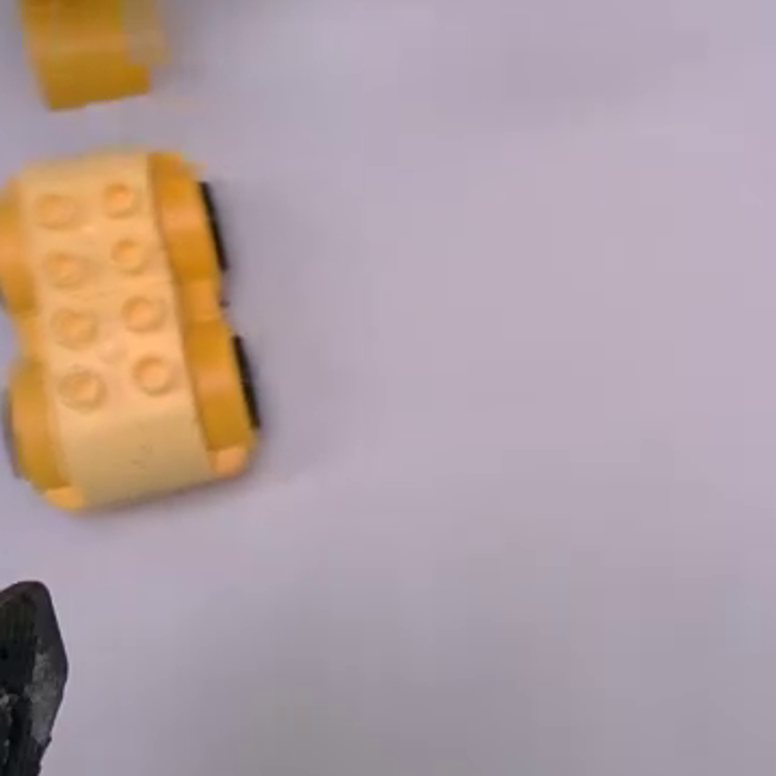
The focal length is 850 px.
**For the next grasp on the yellow car at column 128, row 394, shift left or shift right?
A) left
B) right**
A

**how much further does the gripper need to advance to be level with the yellow car at column 128, row 394
A) 4.9 centimetres
B) 21.6 centimetres
C) 10.3 centimetres**
C

